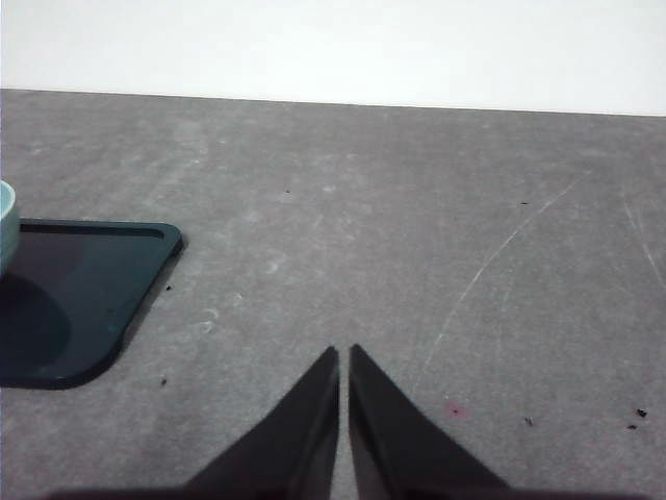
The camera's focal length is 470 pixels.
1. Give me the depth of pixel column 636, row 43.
roughly 62.1 cm
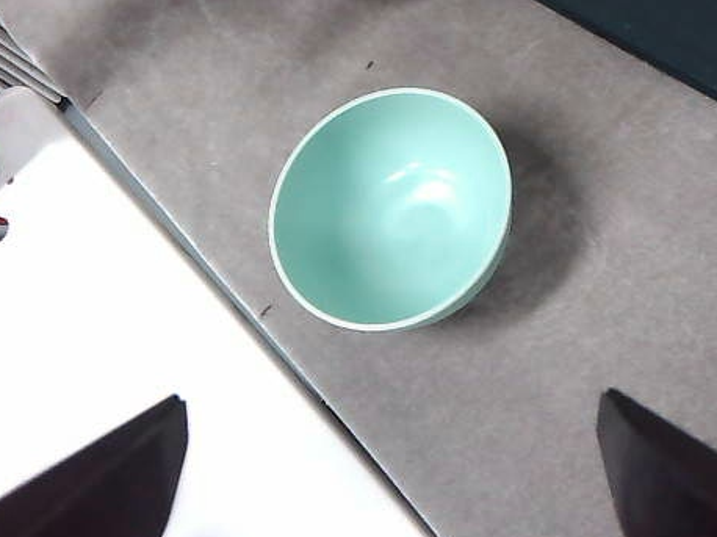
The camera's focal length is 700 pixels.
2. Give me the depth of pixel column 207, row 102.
roughly 45.9 cm
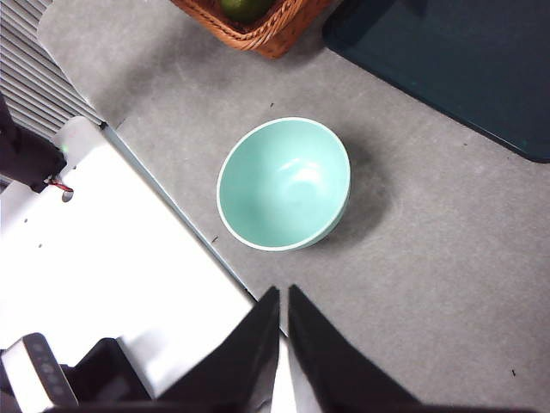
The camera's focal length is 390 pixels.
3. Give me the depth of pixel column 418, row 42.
roughly 37.7 cm
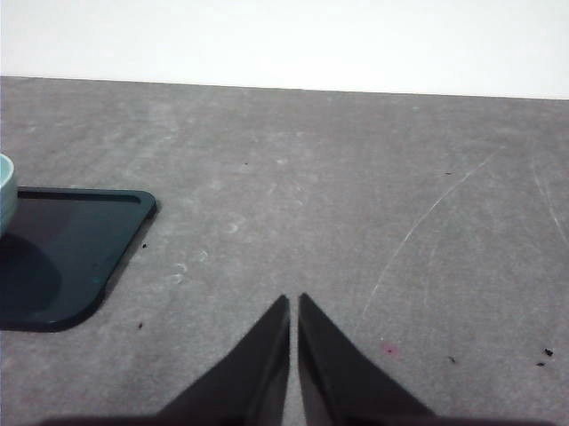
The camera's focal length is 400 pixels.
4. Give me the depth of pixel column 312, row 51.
roughly 65.5 cm
